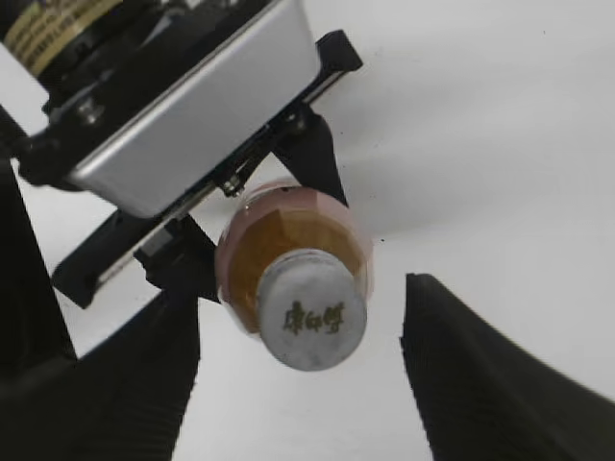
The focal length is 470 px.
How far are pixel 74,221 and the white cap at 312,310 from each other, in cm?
26.4 cm.

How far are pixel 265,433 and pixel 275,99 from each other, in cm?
30.1 cm.

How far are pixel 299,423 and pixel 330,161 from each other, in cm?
24.2 cm.

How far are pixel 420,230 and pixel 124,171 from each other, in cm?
25.8 cm.

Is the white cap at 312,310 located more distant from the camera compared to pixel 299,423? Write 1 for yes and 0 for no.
0

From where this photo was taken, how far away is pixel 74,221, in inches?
12.3 in.

